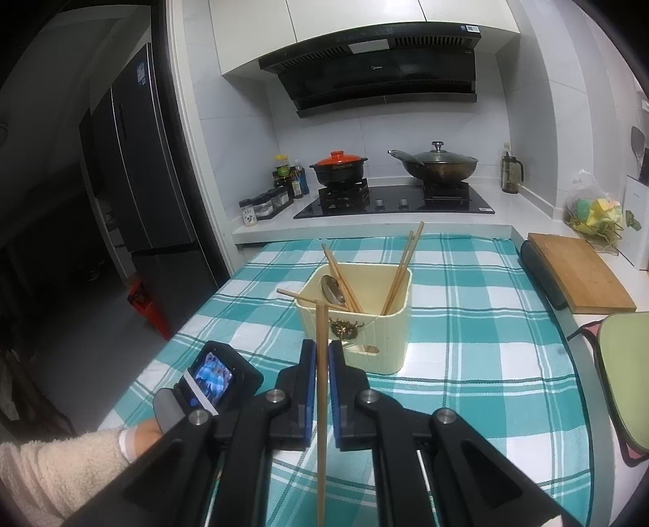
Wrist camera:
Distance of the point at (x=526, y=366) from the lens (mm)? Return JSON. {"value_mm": 278}
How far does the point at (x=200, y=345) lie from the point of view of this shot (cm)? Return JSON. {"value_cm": 50}
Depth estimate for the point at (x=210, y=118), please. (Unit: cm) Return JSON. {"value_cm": 76}
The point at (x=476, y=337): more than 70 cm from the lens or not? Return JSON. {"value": false}
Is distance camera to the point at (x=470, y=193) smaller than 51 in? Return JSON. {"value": true}
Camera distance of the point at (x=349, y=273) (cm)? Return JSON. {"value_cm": 43}
